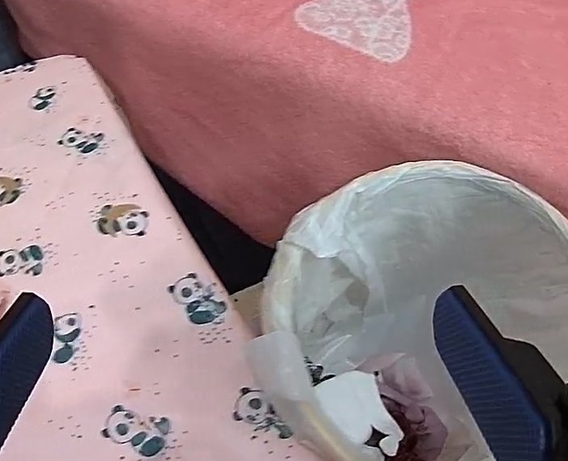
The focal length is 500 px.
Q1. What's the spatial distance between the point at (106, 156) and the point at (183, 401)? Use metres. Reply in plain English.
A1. Between the point at (106, 156) and the point at (183, 401), the distance is 0.195 metres.

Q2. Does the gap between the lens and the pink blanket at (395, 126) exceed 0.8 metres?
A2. no

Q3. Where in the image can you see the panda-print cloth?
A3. (104, 215)

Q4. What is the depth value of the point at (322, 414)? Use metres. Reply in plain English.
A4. The point at (322, 414) sits 0.246 metres from the camera.

